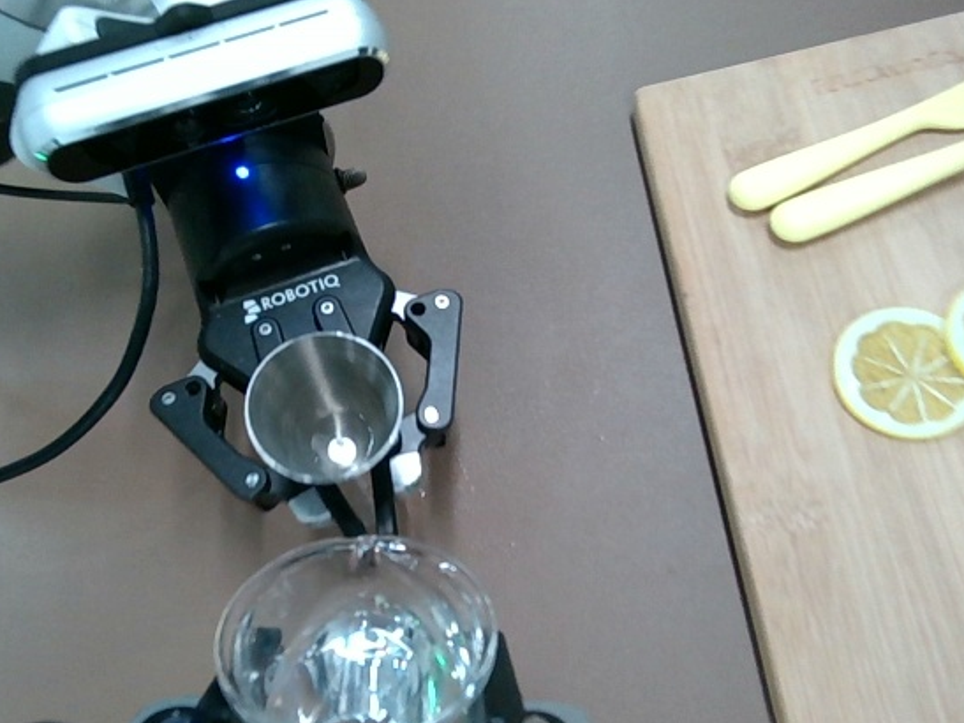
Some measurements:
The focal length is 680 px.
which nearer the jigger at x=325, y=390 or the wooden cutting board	the jigger
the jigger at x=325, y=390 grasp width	1.9 inches
